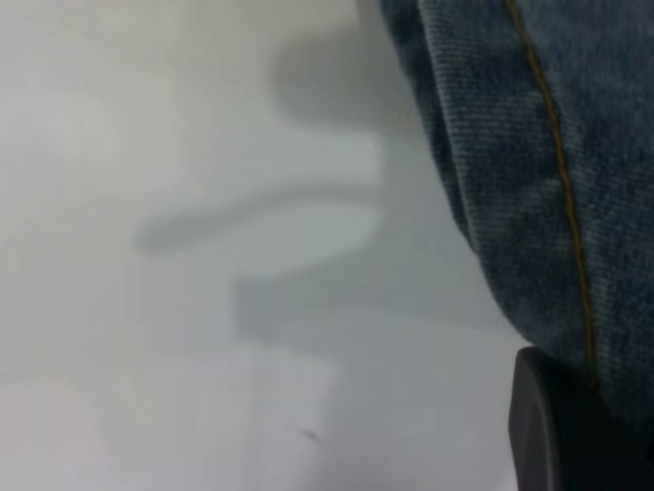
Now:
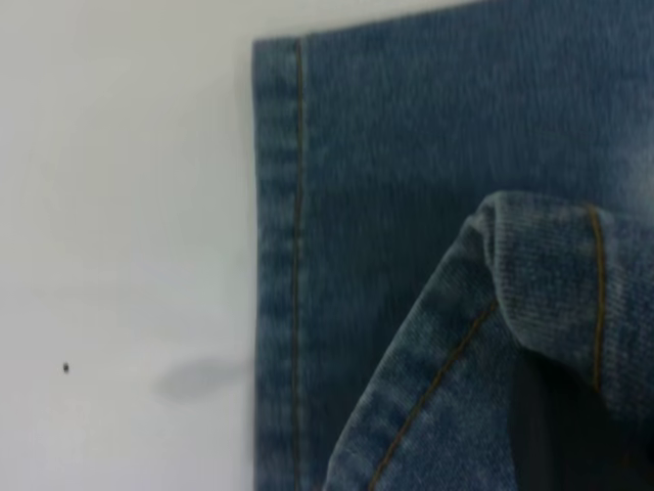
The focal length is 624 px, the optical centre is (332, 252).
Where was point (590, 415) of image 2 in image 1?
on the gripper
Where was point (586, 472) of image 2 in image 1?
on the gripper
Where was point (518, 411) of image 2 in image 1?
on the gripper
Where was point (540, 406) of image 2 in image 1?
on the gripper
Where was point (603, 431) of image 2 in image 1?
on the gripper
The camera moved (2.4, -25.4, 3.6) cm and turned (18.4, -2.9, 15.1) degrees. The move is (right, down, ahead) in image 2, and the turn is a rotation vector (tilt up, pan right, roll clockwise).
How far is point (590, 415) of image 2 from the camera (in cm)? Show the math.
Same point in image 1: it moves with the camera, so can't triangulate
Estimated depth ≈ 10.1 cm
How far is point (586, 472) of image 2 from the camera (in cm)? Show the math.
Same point in image 1: it moves with the camera, so can't triangulate
Estimated depth ≈ 8.6 cm
